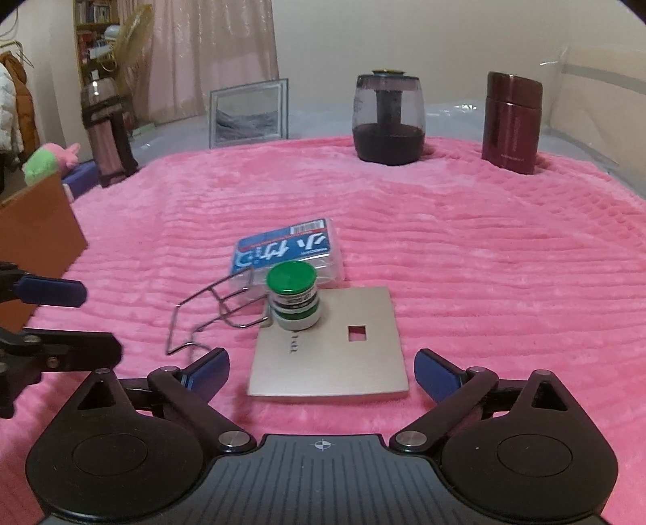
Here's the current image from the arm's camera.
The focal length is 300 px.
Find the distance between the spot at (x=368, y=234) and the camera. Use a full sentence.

Looking through the camera, the spot at (x=368, y=234) is about 27.9 cm away.

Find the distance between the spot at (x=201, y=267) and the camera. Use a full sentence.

Looking through the camera, the spot at (x=201, y=267) is about 26.9 cm away.

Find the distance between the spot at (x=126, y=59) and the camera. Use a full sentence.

Looking through the camera, the spot at (x=126, y=59) is about 123.0 cm away.

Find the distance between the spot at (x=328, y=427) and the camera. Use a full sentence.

Looking through the camera, the spot at (x=328, y=427) is about 14.5 cm away.

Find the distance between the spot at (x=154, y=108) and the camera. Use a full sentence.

Looking through the camera, the spot at (x=154, y=108) is about 179.0 cm away.

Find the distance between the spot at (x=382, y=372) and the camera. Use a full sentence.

Looking through the camera, the spot at (x=382, y=372) is about 16.3 cm away.

